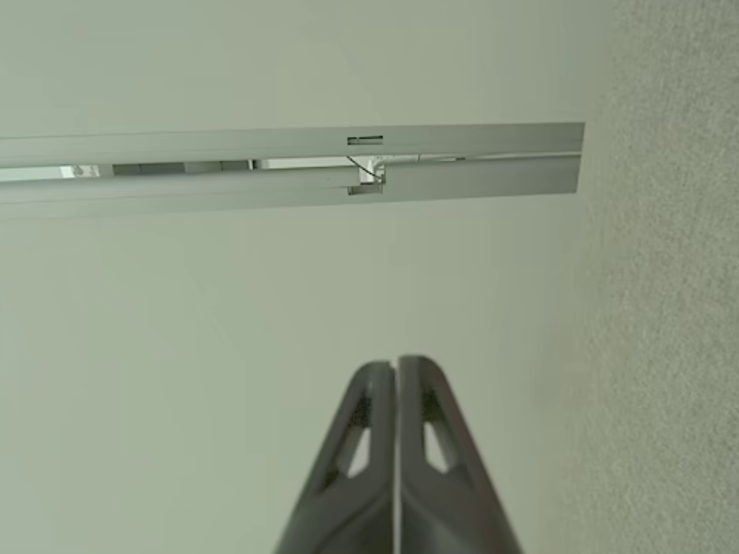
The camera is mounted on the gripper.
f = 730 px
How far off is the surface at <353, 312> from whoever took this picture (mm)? Somewhere near 820 millimeters.
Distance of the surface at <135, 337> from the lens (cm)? About 82.2 centimeters from the camera.
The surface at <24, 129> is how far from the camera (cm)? I'd estimate 71.1 centimeters.
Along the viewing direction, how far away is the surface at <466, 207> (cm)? I'd estimate 76.6 centimeters.
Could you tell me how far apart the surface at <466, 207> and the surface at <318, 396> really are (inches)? About 11.4 inches, straight-line.
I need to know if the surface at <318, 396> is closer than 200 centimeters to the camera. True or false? True.
